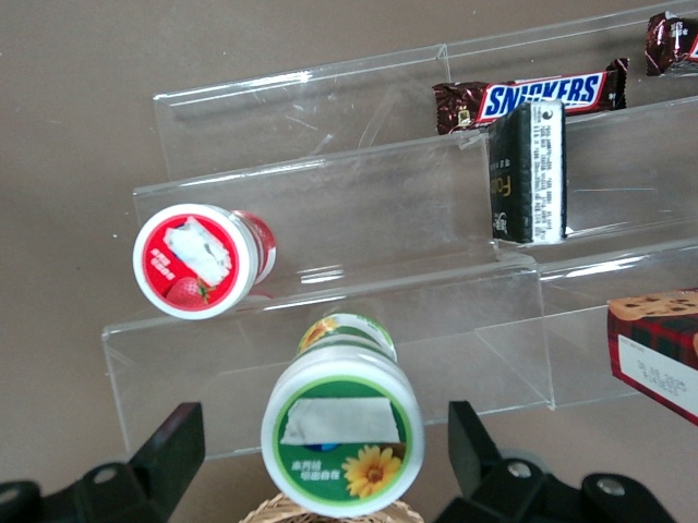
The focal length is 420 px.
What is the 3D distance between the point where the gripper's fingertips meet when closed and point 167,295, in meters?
0.094

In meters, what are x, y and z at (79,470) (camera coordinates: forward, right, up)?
(0.382, -0.252, -0.191)

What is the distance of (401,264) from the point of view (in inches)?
11.12

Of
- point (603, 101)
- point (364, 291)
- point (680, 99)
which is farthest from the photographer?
point (680, 99)

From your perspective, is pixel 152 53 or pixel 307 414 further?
pixel 152 53

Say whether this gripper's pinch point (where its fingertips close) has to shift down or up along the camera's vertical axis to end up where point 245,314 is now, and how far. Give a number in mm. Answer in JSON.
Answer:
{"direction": "up", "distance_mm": 26}

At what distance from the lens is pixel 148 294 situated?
194mm

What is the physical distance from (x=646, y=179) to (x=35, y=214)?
0.522m

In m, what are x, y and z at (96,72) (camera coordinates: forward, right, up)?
(0.350, -0.217, 0.160)

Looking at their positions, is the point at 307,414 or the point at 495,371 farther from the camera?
the point at 495,371

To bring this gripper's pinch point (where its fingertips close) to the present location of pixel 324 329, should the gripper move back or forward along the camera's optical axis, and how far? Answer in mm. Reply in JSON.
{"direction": "forward", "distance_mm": 43}

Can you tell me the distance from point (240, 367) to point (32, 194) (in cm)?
28.3

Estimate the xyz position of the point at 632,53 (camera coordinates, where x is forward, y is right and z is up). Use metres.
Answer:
(0.349, 0.233, 0.175)

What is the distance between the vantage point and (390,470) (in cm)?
13.5

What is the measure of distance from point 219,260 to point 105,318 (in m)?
0.243

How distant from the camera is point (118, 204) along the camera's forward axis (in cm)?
36.0

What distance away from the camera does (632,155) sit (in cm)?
34.8

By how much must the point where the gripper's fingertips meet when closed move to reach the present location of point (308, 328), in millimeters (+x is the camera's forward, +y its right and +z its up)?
(65, -14, 19)

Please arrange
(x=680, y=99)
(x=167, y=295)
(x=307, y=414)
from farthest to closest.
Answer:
(x=680, y=99), (x=167, y=295), (x=307, y=414)

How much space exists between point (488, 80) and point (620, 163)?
0.131 m

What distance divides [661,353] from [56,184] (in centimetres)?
44.0

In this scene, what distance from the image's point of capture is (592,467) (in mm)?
383

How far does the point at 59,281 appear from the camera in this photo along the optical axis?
0.366 metres

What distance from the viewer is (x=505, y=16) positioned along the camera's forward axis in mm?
347

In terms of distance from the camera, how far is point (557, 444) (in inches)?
14.97

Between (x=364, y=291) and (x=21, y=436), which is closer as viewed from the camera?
(x=364, y=291)

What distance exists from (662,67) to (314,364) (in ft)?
1.144
